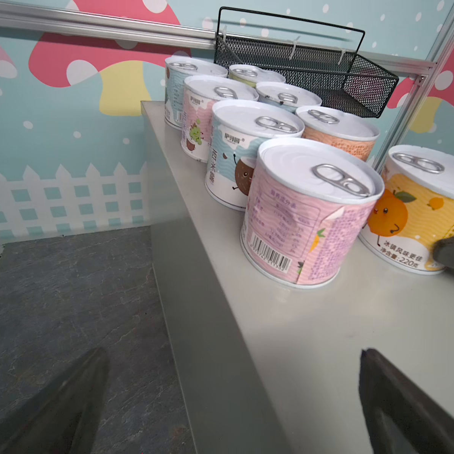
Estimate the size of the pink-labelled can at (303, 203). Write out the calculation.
True span ~ 9.5 cm
Edge pixels: (266, 276), (333, 147)
Apparent span = sqrt((333 - 266)**2 + (276 - 147)**2) = 145 px
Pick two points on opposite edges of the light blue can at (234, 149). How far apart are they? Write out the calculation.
True span ~ 8.9 cm
Edge pixels: (206, 187), (268, 105)
Apparent span = sqrt((268 - 206)**2 + (187 - 105)**2) = 103 px
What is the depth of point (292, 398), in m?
0.11
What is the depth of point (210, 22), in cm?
51.8
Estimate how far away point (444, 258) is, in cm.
16.8
